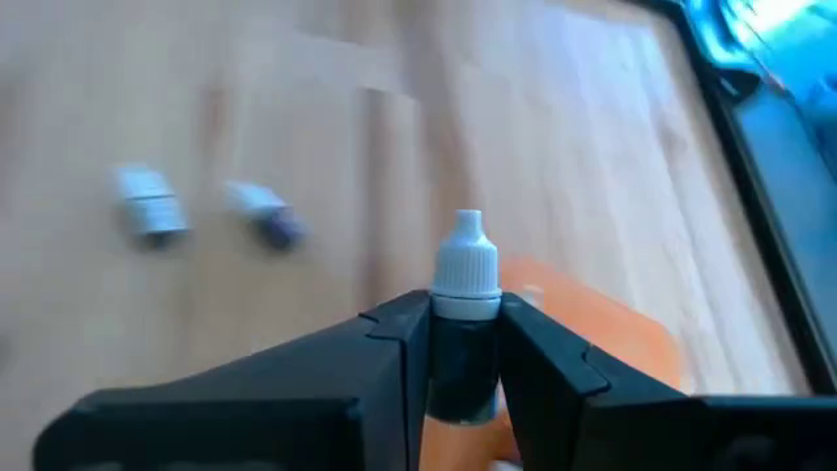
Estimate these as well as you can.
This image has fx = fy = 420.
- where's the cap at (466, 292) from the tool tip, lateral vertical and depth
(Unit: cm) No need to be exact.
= left: 0, then up: 1, then back: 1
